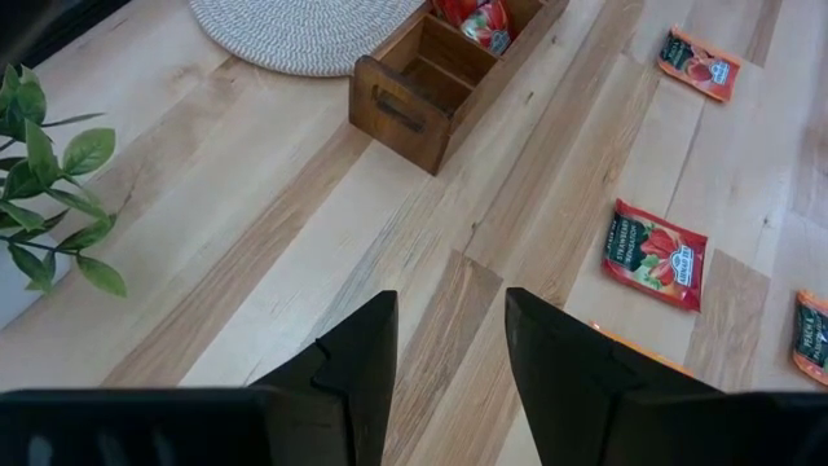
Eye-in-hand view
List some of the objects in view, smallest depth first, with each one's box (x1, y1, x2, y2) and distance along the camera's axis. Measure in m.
- green leafy plant: [0, 66, 127, 296]; 0.177 m
- wooden box: [349, 0, 568, 175]; 0.254 m
- red snack packet: [602, 199, 708, 311]; 0.303 m
- red snack packet: [461, 0, 511, 56]; 0.317 m
- round woven placemat: [189, 0, 423, 76]; 0.330 m
- orange snack packet: [657, 26, 741, 102]; 0.391 m

